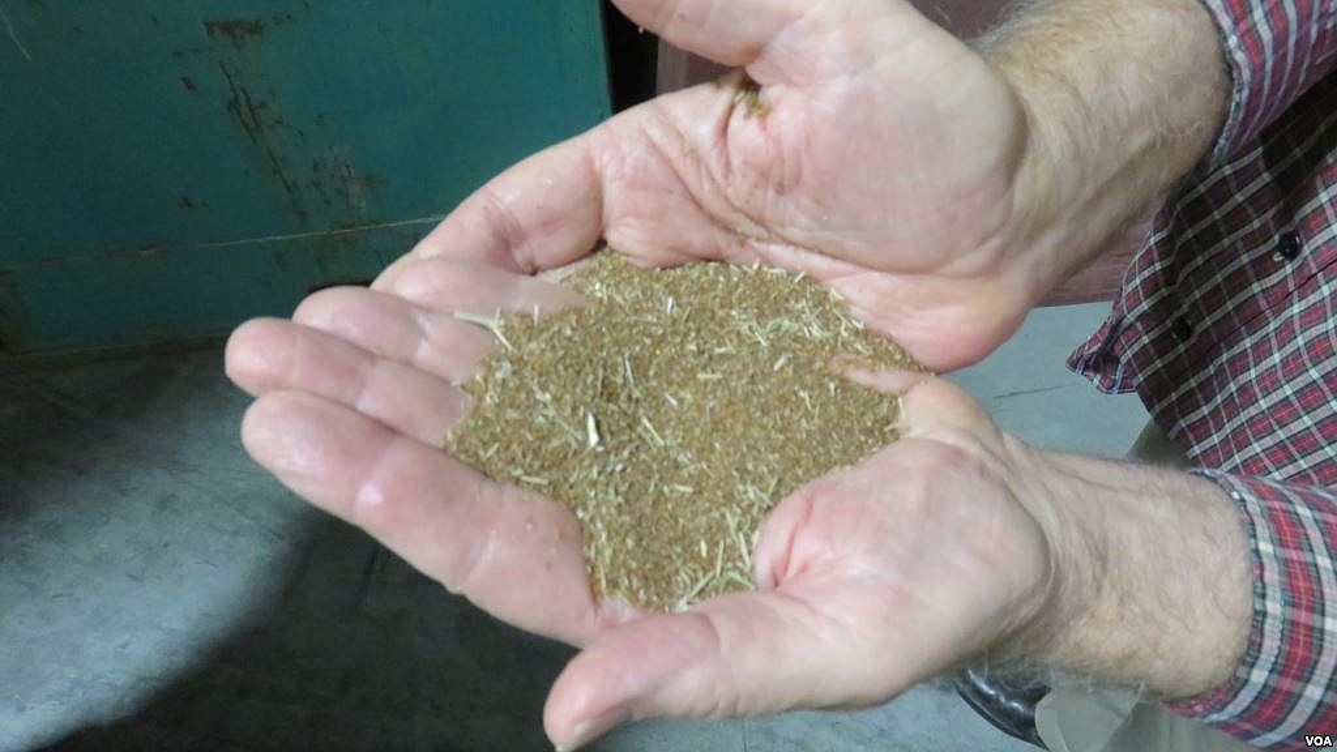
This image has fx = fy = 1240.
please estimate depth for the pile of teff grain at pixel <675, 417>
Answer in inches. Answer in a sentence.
The pile of teff grain at pixel <675, 417> lies at roughly 11 inches from the camera.
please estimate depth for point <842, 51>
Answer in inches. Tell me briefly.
Point <842, 51> lies at roughly 11 inches from the camera.
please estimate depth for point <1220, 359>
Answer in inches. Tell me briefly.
Point <1220, 359> lies at roughly 12 inches from the camera.
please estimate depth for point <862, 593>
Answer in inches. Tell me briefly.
Point <862, 593> lies at roughly 9 inches from the camera.
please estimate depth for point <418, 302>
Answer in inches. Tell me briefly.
Point <418, 302> lies at roughly 11 inches from the camera.
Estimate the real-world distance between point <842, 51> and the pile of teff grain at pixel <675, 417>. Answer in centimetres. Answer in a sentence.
The straight-line distance between point <842, 51> and the pile of teff grain at pixel <675, 417> is 9 centimetres.
